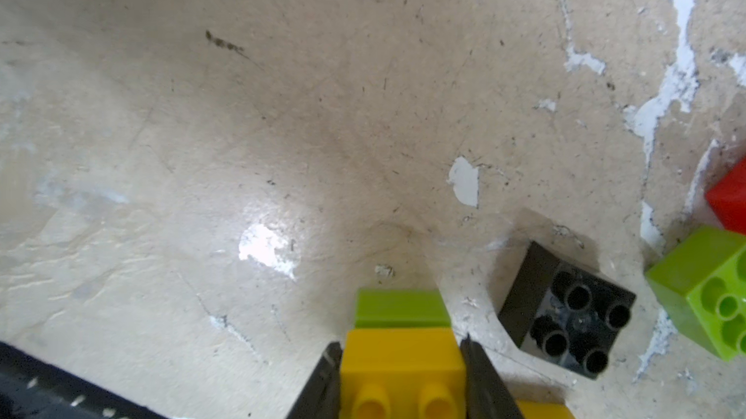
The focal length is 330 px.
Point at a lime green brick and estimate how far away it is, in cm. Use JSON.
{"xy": [403, 309], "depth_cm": 11.2}
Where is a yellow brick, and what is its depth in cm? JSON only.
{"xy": [400, 395], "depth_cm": 7.7}
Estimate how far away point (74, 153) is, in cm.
10.7
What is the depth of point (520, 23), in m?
0.117
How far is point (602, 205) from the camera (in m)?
0.128
